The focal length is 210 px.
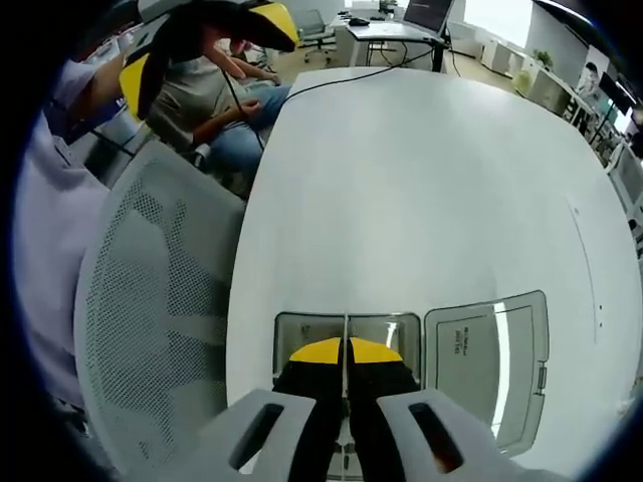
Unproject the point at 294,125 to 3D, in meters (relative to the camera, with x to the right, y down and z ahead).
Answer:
(-0.075, -0.215, 0.331)

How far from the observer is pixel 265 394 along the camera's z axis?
0.055 metres

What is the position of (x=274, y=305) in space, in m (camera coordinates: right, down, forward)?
(-0.065, 0.063, 0.209)

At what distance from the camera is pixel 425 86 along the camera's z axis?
14.67 inches

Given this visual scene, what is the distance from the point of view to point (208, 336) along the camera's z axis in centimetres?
20.6

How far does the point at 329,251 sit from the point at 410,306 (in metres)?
0.103

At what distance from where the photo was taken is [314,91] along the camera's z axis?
382 millimetres

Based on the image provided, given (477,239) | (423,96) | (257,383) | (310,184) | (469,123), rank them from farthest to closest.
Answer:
(423,96) > (469,123) > (310,184) > (477,239) > (257,383)

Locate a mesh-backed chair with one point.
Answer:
(151, 310)

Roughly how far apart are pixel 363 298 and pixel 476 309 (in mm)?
109

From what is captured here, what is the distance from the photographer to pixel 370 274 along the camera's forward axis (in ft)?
0.698

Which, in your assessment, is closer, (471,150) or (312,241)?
(312,241)

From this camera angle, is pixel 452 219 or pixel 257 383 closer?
pixel 257 383

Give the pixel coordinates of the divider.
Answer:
(346, 331)

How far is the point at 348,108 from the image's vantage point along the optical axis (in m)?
0.337

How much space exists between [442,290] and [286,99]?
0.466 meters

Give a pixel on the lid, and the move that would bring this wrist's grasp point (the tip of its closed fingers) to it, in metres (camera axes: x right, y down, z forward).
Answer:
(492, 367), offset (0.117, 0.045, -0.010)

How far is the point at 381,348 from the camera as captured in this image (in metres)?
0.092

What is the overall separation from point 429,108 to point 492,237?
0.284m

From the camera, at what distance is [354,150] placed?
287 mm

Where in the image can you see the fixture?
(291, 336)
